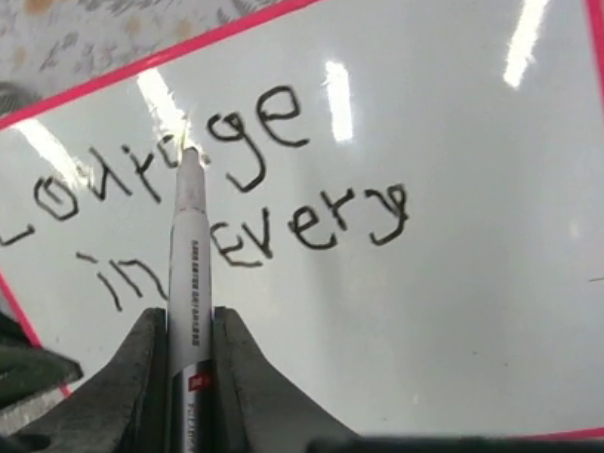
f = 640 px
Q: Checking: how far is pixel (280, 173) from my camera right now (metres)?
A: 0.33 metres.
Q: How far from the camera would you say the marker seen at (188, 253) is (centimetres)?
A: 15 centimetres.
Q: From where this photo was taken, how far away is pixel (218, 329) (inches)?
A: 5 inches.
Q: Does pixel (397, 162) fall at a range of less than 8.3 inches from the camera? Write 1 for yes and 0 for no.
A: 0
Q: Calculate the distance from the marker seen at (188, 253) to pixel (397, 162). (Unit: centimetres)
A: 19 centimetres.
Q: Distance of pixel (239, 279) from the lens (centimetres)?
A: 36 centimetres.
